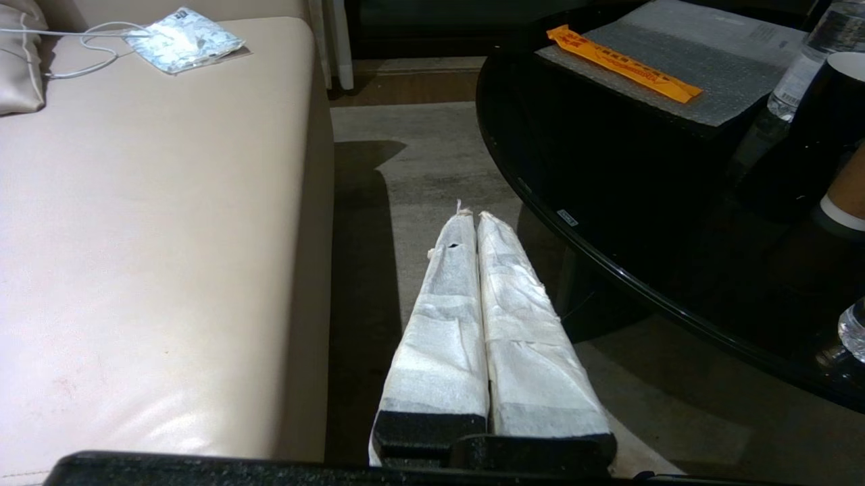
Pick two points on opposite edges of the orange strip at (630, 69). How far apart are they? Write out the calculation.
Actual span: about 26.4 cm
Opposite edges: (549, 30), (693, 99)
Span in the image = sqrt((693 - 549)^2 + (99 - 30)^2) = 160 px
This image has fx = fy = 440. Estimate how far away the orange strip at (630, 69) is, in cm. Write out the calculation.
Distance = focal length * actual span / span in the image = 440 * 26.4 / 160 = 72.6 cm
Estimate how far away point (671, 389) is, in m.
0.789
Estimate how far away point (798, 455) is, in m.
0.717
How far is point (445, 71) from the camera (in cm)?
160.1
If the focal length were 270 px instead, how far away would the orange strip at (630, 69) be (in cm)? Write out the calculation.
Distance = focal length * actual span / span in the image = 270 * 26.4 / 160 = 44.5 cm
